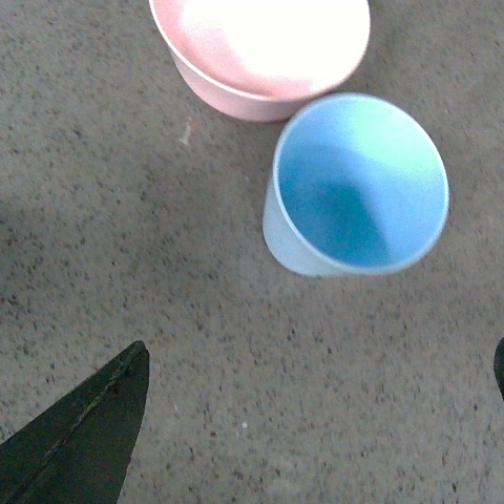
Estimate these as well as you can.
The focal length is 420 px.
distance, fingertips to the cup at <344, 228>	6 inches
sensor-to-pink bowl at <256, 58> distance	10 inches
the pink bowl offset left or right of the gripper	left: 1 inch
